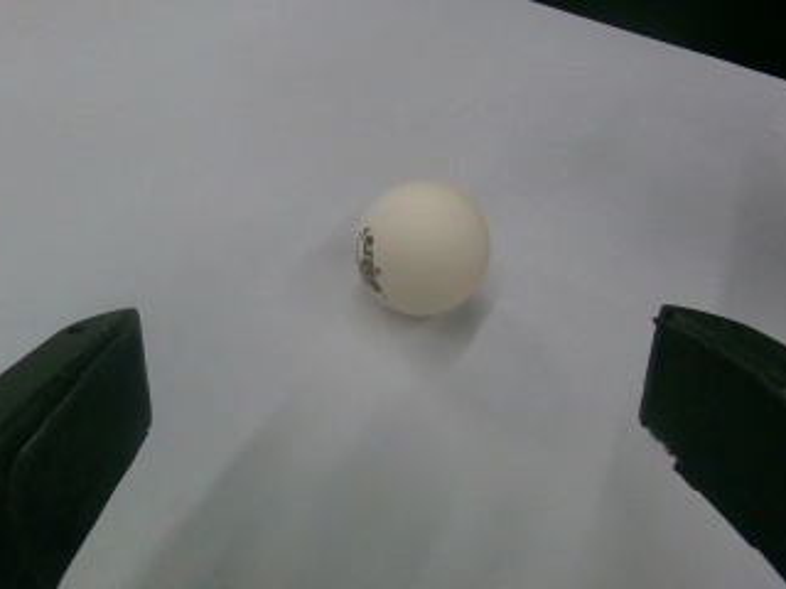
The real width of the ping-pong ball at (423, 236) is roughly 3.8 centimetres.
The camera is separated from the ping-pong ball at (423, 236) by 14.4 centimetres.
